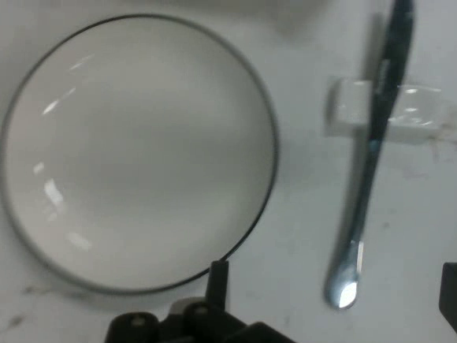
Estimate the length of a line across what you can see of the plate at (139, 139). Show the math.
True size ≈ 18.9 cm
Edges: (139, 16), (139, 291)
Size in pixels = 291 − 16 = 275 px
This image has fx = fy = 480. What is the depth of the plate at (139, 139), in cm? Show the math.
Distance = focal length × true size / size in pixels = 480 × 18.9 / 275 = 33.0 cm
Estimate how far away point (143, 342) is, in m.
0.11
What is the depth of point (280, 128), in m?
0.34
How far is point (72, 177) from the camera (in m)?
0.33
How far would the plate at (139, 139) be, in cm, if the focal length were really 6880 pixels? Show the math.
Distance = focal length × true size / size in pixels = 6880 × 18.9 / 275 = 472.8 cm
